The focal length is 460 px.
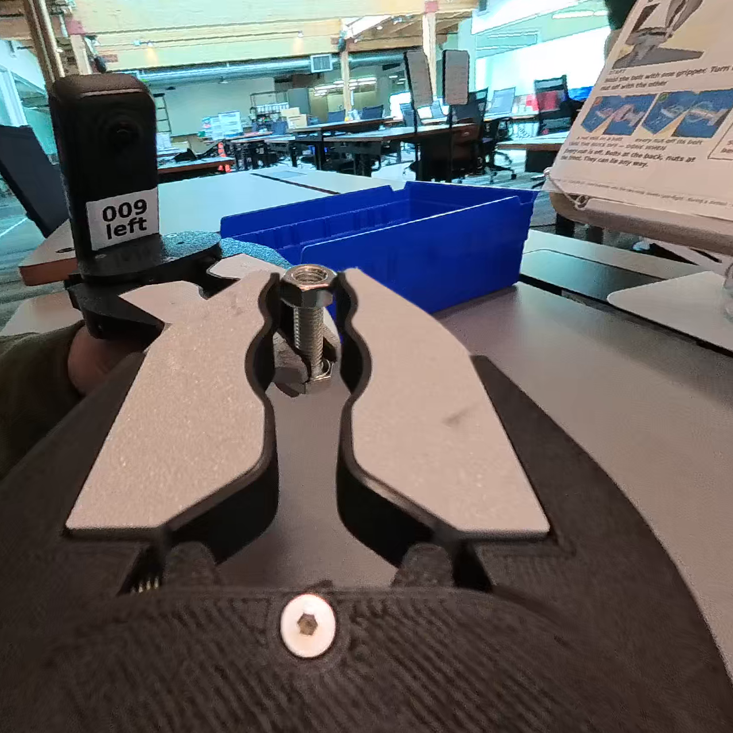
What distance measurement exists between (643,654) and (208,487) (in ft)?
0.18

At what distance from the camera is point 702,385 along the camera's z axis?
353 millimetres

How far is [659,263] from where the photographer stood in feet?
1.89

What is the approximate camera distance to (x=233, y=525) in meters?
0.07

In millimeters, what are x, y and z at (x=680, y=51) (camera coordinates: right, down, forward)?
(239, -250, 364)

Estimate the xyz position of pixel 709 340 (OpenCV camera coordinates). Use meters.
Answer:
(0.256, -0.027, 0.395)

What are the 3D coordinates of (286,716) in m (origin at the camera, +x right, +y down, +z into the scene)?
(-0.008, 0.032, 0.048)

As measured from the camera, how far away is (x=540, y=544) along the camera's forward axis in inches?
2.76

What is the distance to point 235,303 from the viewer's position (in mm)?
105

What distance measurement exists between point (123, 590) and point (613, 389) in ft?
1.16

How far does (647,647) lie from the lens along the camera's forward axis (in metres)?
0.06

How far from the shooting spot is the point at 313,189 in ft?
3.43

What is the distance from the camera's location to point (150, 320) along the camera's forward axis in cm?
16.2

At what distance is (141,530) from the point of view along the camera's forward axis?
6.3cm
